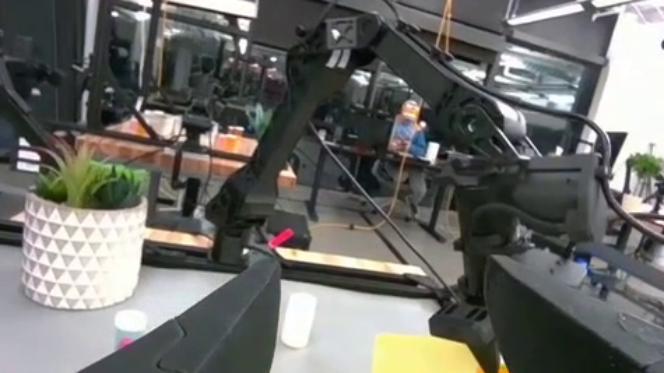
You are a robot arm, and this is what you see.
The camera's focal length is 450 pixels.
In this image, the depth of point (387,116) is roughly 4.42m.
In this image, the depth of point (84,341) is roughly 0.47m.
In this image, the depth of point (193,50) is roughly 3.69m.
